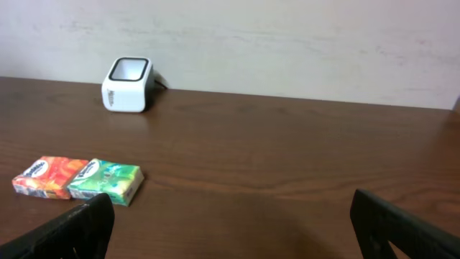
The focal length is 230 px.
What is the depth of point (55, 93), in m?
0.556
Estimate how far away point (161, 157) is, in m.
0.372
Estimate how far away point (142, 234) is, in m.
0.258
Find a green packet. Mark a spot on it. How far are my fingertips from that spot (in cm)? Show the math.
Where the fingertips would meet: at (227, 214), depth ≈ 9.5 cm
Green packet: at (112, 178), depth ≈ 28.6 cm
Forward = object depth − fingertip depth = 28.6 − 9.5 = 19.1 cm
Right of the fingertips ≈ -14.2 cm
Down from the fingertips ≈ 2.7 cm
Total distance = √(forward² + right² + down²) = √(19.1² + (-14.2)² + 2.7²) = 24.0 cm
